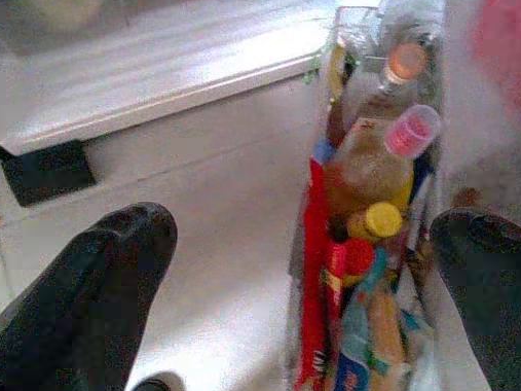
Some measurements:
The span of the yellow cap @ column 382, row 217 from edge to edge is 3.0 cm.
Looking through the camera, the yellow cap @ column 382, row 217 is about 33.0 cm away.
